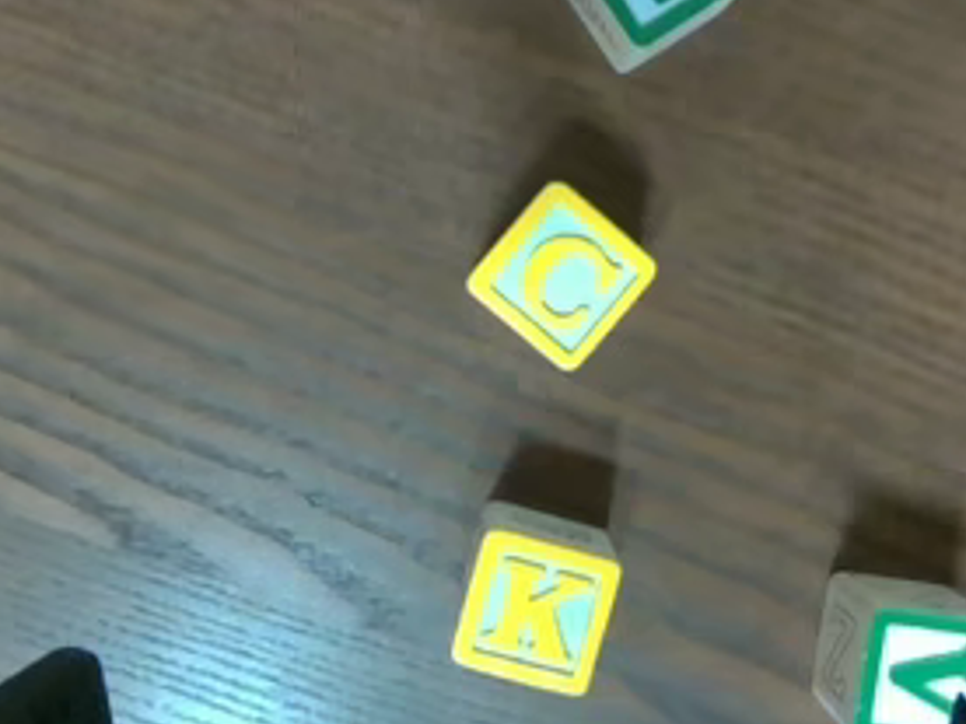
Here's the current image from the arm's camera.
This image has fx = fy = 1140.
the yellow cube at (561,278) physical width: 3 cm
the yellow cube at (561,278) distance from viewpoint: 24 cm
